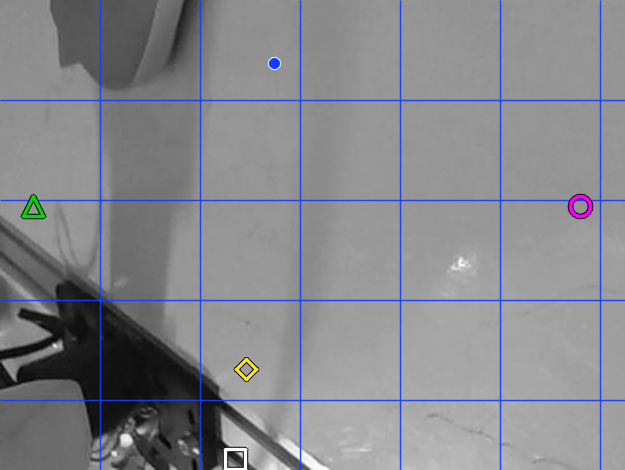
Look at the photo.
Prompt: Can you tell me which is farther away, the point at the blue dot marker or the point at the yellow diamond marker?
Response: the point at the yellow diamond marker

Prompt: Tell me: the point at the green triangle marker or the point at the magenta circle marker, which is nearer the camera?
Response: the point at the magenta circle marker

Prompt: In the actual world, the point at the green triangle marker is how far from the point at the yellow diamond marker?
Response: about 28.8 centimeters

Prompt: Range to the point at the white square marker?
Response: about 44.2 centimeters

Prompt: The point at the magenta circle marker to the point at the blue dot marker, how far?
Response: about 14.8 centimeters

